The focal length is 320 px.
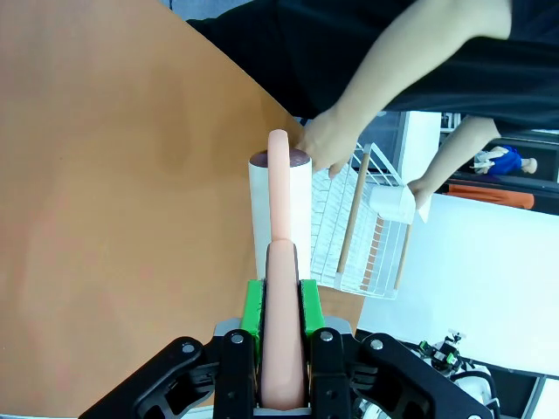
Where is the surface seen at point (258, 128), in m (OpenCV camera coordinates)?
(-0.034, -0.152, 0.547)

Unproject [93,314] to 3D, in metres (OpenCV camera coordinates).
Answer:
(-0.238, 0.129, 0.345)

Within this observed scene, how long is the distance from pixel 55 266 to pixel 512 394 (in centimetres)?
463.5

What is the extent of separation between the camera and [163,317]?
43.4 cm

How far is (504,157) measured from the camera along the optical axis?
2659 mm

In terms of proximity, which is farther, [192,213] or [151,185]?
[192,213]

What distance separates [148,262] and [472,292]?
61.06 inches

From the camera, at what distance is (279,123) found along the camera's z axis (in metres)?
0.587

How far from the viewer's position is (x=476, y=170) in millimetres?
2836

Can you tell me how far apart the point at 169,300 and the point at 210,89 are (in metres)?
0.325

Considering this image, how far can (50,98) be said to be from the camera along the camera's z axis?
273mm

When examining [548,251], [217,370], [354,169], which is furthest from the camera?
[548,251]

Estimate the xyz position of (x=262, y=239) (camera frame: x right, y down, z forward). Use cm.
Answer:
(-1.0, 1.6, 20.4)

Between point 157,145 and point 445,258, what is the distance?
1.559 meters

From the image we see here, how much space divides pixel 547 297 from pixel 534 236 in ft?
1.047

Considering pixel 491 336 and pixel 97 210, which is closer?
pixel 97 210

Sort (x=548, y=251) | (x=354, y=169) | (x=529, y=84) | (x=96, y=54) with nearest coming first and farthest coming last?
(x=96, y=54) < (x=529, y=84) < (x=354, y=169) < (x=548, y=251)

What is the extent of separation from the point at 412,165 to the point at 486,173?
232.3 centimetres

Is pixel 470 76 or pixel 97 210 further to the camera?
pixel 470 76

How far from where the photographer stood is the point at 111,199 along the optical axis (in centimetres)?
35.6

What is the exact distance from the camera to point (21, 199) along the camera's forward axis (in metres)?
0.265

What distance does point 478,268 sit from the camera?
1.388m

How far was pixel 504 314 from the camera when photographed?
123.9 cm
